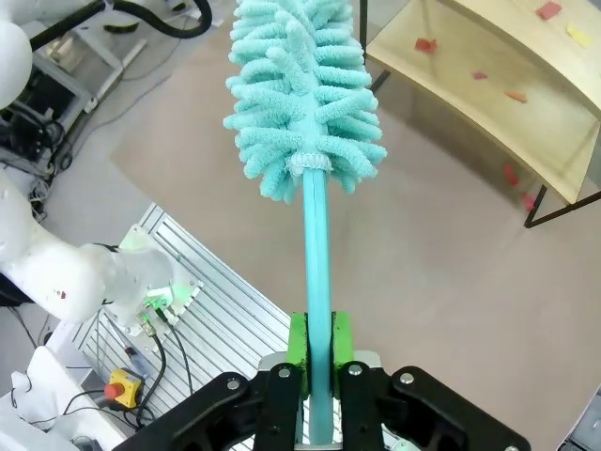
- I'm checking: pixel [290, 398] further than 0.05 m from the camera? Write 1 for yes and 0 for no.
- 1
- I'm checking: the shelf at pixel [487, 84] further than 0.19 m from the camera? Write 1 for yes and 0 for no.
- 1
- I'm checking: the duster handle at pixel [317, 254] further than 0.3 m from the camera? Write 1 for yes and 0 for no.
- 0
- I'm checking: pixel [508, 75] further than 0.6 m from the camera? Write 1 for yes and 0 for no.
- 0
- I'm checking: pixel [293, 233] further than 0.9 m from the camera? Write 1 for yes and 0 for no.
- 0
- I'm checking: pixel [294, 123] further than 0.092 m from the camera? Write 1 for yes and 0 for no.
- 1
